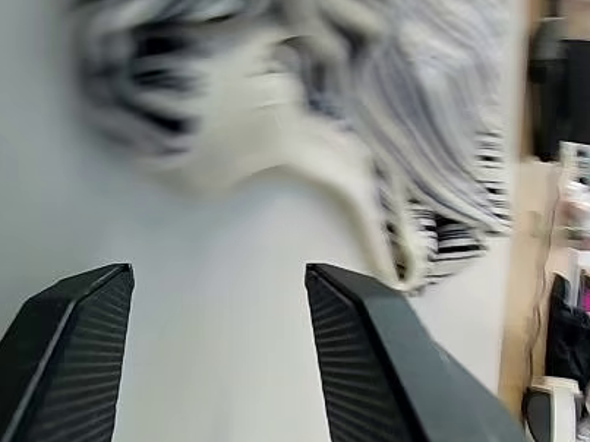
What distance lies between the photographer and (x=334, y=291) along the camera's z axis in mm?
82

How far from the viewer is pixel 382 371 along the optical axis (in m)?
0.062

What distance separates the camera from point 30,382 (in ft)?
0.172

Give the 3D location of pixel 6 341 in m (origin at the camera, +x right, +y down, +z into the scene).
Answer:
(-0.042, 0.018, 0.059)

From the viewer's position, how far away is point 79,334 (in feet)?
0.212

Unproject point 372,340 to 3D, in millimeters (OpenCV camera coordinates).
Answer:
(11, 17, 66)

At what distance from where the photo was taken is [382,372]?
0.062m

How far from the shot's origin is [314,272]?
96mm

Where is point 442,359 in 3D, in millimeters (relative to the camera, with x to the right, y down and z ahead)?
(20, 19, 65)

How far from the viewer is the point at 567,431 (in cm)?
64.7

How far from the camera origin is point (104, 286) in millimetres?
77

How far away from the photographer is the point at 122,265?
8.8 centimetres
